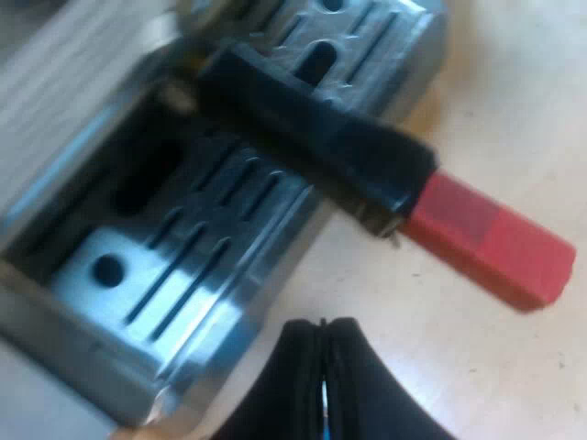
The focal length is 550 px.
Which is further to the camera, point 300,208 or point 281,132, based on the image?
point 300,208

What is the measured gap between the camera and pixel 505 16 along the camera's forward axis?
0.442 m

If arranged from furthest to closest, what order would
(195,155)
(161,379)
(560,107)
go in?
1. (560,107)
2. (195,155)
3. (161,379)

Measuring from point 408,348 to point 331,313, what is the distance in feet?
0.170

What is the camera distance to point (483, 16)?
17.32 inches

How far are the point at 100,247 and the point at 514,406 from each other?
25.6 cm

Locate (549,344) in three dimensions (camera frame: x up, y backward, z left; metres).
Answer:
(-0.069, -0.350, -0.155)

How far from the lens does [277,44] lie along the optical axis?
34.8 centimetres

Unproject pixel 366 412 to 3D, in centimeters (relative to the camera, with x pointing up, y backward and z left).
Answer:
(-2.5, -8.0, -0.9)

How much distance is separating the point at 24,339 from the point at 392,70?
255 millimetres

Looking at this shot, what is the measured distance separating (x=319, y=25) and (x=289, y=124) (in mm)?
215

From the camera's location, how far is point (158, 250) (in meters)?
0.299

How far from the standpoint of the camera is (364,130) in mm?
165

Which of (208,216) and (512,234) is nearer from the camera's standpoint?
(512,234)

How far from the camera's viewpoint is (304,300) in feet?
1.150

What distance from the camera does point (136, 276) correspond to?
11.53 inches

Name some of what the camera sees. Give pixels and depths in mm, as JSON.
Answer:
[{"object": "drip tray", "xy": [183, 267], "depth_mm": 297}, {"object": "handle", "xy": [312, 128], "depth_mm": 165}]

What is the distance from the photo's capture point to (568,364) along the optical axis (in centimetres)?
34.6
